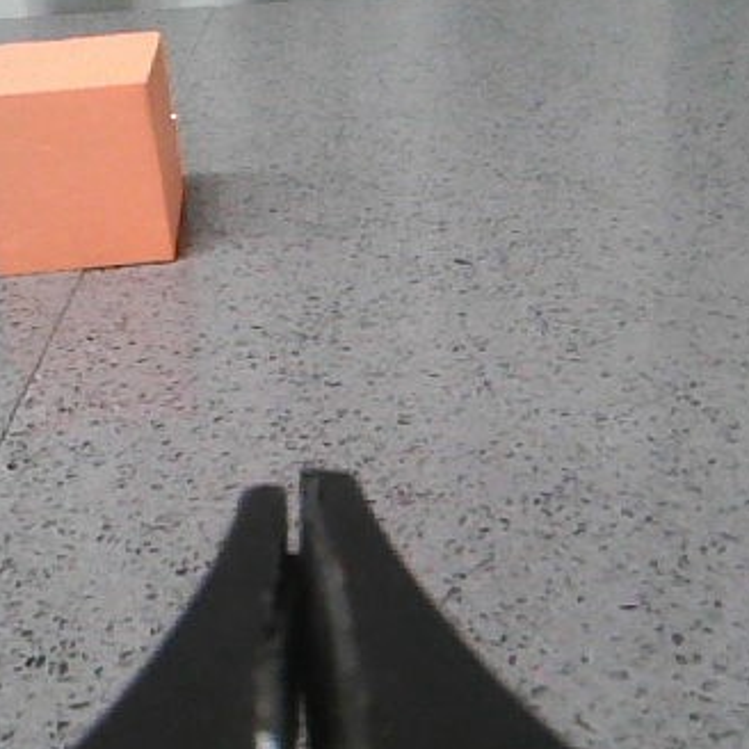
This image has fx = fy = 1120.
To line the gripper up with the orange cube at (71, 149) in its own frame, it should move 7.1 centimetres left and 2.3 centimetres down.
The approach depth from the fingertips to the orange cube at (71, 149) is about 24.8 centimetres.
